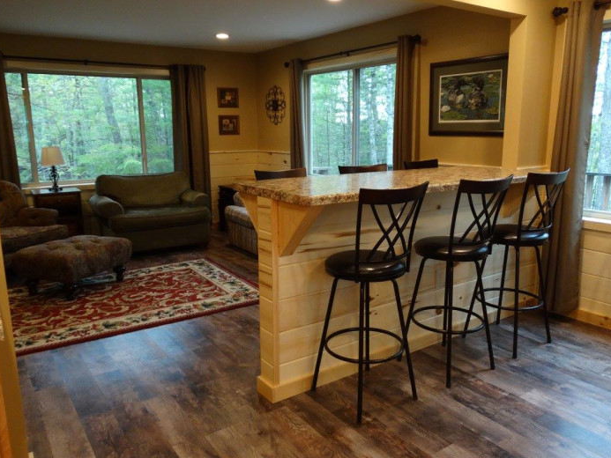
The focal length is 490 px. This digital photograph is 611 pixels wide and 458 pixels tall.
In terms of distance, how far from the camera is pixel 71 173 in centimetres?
639

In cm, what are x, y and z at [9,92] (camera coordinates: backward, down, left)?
(-589, -162, 351)

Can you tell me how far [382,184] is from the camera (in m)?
2.57

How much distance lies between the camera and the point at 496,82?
397 centimetres

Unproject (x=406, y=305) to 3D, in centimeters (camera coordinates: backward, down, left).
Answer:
(-298, 47, -62)

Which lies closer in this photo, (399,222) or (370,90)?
(399,222)

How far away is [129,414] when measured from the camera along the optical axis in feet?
8.04

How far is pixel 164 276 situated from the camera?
475 cm

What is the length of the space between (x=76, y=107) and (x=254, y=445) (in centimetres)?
553

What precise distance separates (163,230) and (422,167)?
121 inches

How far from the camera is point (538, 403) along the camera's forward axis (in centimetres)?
246

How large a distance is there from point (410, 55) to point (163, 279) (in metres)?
3.16

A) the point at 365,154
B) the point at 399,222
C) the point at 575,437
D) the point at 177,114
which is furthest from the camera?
the point at 177,114

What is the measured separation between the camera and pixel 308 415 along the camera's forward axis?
2.41m

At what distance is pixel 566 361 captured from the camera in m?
2.91

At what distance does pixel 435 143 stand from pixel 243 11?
2.19 meters

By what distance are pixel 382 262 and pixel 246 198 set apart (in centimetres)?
78

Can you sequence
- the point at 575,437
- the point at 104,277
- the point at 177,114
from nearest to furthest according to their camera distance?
the point at 575,437 < the point at 104,277 < the point at 177,114

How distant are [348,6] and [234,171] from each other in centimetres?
354

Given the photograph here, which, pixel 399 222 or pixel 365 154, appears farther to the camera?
pixel 365 154

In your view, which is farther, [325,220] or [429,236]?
[429,236]

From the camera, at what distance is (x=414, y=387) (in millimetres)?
2517

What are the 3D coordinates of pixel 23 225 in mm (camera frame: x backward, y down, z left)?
(-4972, -31, 2828)
